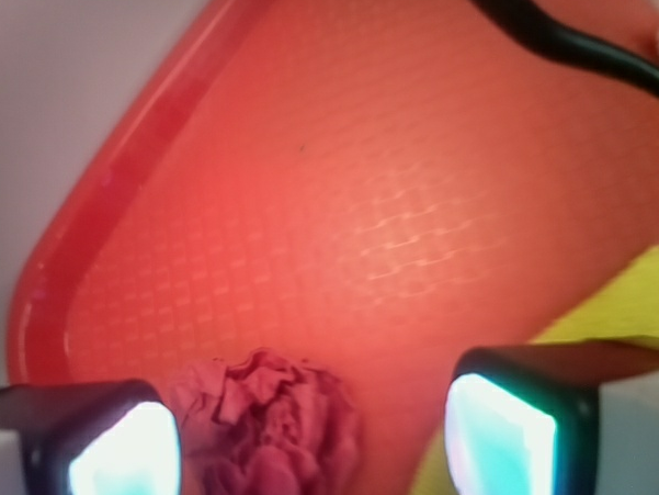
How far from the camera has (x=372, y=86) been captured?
13.8 centimetres

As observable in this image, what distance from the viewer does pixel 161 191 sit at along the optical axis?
0.144 metres

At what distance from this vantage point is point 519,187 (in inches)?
4.69

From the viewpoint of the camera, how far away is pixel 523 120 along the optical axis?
12.4cm

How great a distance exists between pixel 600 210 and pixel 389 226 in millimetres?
66

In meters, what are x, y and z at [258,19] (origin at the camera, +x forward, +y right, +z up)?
(0.154, -0.031, 0.100)

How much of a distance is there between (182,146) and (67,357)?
0.099 m

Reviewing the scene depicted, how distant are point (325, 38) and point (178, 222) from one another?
0.313 feet

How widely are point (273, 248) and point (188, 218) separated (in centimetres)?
3.8

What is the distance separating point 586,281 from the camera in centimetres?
10.8

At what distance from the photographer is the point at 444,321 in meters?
0.114

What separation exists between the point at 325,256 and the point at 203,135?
0.074m

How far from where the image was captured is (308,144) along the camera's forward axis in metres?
0.137

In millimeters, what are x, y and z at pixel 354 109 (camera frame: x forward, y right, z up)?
(137, 10, 52)

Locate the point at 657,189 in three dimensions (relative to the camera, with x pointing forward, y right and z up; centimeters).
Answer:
(10.9, 10.3, 1.8)

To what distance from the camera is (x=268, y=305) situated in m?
0.126

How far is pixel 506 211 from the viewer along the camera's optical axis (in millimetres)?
118

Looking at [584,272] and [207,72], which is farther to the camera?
[207,72]

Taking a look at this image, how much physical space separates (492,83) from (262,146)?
0.087 m
